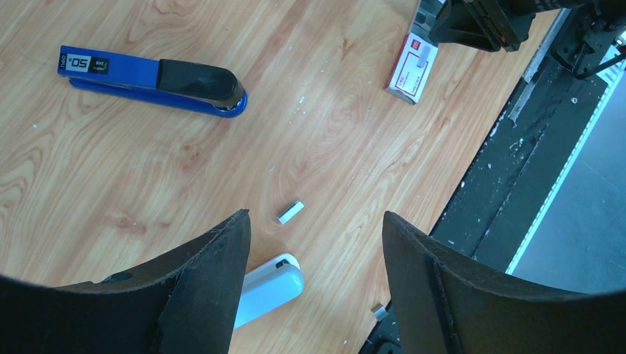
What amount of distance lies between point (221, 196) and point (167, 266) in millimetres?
248

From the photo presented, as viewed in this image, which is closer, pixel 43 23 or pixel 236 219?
pixel 236 219

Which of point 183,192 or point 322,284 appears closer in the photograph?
point 183,192

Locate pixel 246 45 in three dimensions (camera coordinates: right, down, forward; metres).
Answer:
(-0.072, -0.135, 0.319)

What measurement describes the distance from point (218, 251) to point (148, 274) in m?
0.027

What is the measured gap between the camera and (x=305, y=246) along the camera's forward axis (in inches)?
13.61

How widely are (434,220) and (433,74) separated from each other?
17.2cm

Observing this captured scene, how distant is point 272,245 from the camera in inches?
13.29

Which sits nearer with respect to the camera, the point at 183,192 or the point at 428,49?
the point at 183,192

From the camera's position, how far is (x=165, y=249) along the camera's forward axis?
0.312 m

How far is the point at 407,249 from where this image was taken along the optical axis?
10.9 cm

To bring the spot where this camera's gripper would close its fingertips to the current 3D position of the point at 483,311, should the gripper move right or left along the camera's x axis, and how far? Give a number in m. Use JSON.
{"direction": "right", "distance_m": 0.033}

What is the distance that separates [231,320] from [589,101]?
0.520 meters

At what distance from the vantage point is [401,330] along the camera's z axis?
114 millimetres

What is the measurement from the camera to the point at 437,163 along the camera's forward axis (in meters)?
0.378

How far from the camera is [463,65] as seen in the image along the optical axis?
0.379m

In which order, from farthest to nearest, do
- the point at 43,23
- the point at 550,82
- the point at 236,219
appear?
the point at 550,82 → the point at 43,23 → the point at 236,219

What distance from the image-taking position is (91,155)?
0.292 m

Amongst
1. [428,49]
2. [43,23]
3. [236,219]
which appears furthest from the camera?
[428,49]

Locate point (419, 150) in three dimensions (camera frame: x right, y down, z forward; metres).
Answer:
(0.118, -0.034, 0.371)

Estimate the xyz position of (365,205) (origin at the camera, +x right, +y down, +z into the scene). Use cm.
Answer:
(5.2, 2.9, 35.9)

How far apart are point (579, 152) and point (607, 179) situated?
6.3 cm

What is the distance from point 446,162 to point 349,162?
12.2 centimetres

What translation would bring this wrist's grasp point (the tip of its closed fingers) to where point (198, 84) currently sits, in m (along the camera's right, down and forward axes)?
(-0.095, -0.094, 0.107)

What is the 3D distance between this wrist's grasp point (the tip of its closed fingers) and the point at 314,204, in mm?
196

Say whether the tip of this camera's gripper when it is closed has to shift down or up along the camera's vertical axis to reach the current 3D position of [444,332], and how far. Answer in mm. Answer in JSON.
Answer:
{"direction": "down", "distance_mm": 20}

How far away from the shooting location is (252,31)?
12.59 inches
